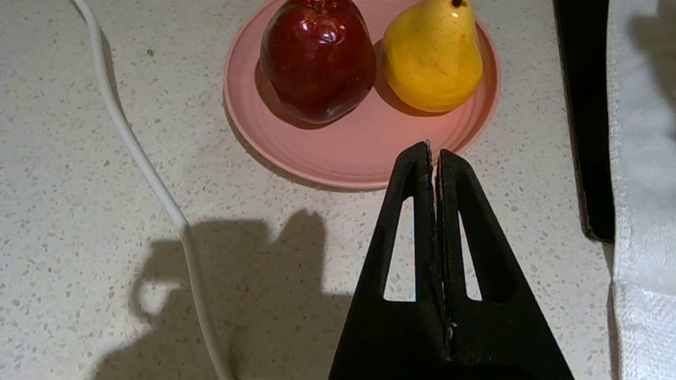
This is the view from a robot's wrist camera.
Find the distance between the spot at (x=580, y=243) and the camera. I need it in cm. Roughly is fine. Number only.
29
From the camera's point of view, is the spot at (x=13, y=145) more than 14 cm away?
Yes
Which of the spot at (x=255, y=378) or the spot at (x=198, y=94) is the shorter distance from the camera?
spot at (x=255, y=378)
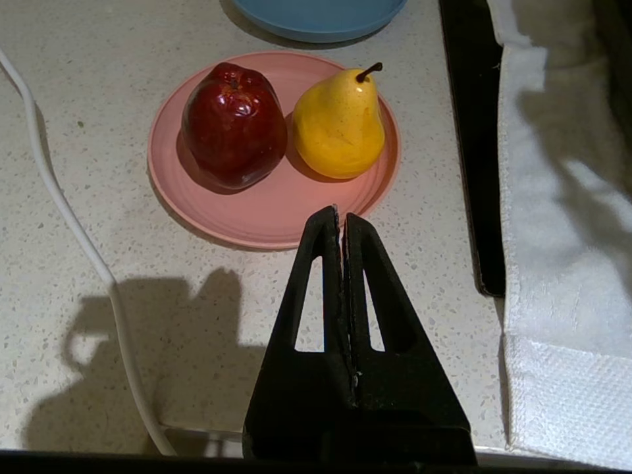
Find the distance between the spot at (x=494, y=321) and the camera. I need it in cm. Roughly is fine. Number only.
31
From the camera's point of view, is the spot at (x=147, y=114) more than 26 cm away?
Yes
